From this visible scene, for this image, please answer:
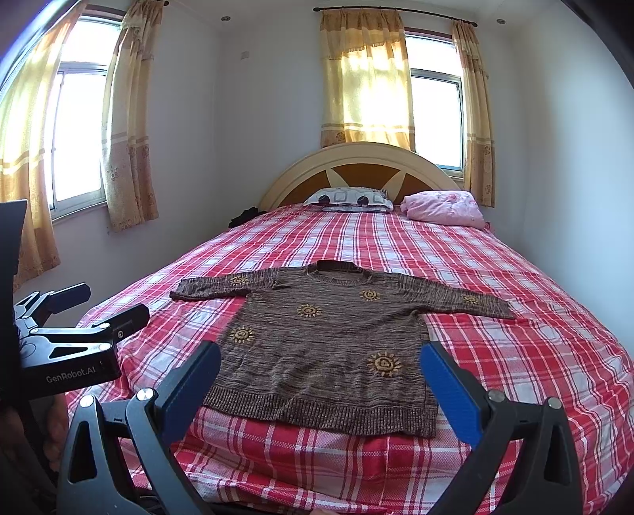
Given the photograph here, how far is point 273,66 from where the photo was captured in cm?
165.0

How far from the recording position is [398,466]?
0.225 metres

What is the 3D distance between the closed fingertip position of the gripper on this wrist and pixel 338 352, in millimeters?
300

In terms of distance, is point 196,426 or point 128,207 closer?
point 196,426

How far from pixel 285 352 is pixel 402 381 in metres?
0.203

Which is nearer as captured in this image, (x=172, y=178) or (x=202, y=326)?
(x=202, y=326)

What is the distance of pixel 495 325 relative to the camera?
0.420m

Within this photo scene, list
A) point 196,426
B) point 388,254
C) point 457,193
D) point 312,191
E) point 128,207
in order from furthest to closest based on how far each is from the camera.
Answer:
1. point 312,191
2. point 457,193
3. point 128,207
4. point 388,254
5. point 196,426

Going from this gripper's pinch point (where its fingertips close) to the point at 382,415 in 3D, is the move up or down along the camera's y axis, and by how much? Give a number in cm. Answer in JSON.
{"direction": "down", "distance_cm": 15.5}

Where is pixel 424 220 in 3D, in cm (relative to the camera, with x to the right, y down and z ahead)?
(66.5, -32.7, 141.7)

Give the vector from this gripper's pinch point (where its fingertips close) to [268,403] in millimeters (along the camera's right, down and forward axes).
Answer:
(-73, 149, 175)

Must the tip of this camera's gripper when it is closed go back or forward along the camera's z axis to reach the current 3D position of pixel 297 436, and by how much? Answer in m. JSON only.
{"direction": "forward", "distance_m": 0.135}

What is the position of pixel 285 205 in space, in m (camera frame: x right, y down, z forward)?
(-0.305, -0.594, 2.112)

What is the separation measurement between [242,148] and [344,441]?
2392 millimetres

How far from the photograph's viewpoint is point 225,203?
2.265 m

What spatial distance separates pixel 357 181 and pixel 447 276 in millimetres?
1437

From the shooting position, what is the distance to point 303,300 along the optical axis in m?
0.583

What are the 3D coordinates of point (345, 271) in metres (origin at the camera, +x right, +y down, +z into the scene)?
(0.078, -0.002, 0.720)

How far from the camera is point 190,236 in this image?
1879mm

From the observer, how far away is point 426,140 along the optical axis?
1.737m

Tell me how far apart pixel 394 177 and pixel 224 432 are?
1.990 meters

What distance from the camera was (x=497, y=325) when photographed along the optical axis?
1.373ft

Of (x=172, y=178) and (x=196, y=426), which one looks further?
(x=172, y=178)

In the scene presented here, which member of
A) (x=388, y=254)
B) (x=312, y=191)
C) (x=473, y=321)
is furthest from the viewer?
(x=312, y=191)

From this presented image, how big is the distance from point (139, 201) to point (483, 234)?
2142 mm

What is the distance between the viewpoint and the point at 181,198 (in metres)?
1.711

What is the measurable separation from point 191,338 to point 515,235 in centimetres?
261.2
